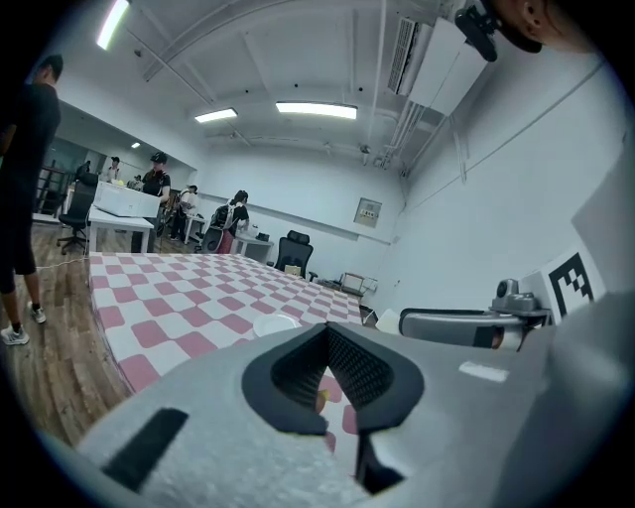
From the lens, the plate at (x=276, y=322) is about 43 cm away.
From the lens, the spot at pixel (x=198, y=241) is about 339 cm away.
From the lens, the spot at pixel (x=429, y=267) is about 144 cm away.
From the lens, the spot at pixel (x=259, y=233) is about 281 cm away.
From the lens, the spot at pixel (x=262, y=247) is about 310 cm away.
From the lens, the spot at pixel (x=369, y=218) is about 286 cm away.
